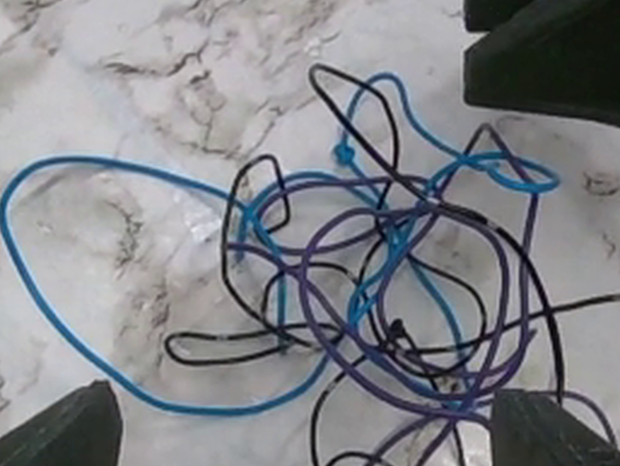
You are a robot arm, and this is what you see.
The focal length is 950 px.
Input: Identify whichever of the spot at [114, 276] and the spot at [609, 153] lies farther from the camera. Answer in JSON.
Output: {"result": "spot at [609, 153]"}
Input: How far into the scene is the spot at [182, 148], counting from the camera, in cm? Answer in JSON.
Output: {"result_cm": 27.0}
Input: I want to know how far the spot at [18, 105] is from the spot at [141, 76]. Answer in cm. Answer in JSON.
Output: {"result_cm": 3.5}
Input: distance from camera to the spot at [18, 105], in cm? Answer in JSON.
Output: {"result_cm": 26.1}
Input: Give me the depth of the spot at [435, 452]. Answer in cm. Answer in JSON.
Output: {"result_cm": 26.0}
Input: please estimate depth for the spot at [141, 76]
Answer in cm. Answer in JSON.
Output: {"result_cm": 27.4}
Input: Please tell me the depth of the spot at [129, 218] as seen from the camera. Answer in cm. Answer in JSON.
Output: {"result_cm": 25.9}
